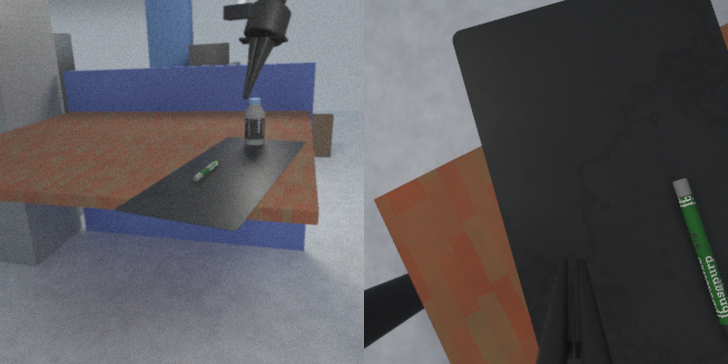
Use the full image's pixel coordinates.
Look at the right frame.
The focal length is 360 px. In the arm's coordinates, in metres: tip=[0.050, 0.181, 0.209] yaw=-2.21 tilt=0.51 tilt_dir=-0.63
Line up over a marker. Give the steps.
Marker: at (706, 258)
Spot straight below the gripper: (570, 234)
Error right in the picture ≈ 0.111 m
Error up in the picture ≈ -0.018 m
Picture right, in the arm's axes = (cos(yaw), sin(yaw)) = (cos(-2.21), sin(-2.21)) = (-0.597, -0.803)
Picture up, in the arm's axes = (-sin(yaw), cos(yaw)) = (0.803, -0.597)
Move = error right · picture right + error up · picture up = 0.111 · (-0.597, -0.803) + (-0.018) · (0.803, -0.597) = (-0.081, -0.078) m
Target = tip + move = (0.050, 0.181) + (-0.081, -0.078) = (-0.031, 0.103) m
Distance to move = √((-0.081)² + (-0.078)²) = 0.112 m
Lined up before moving (within 0.02 m)? 0.112 ≥ 0.02, so no
